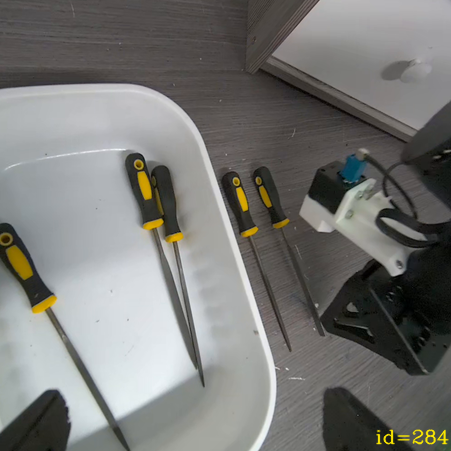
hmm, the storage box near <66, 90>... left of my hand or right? Left
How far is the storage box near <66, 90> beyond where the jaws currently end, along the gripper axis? ~14.5 centimeters
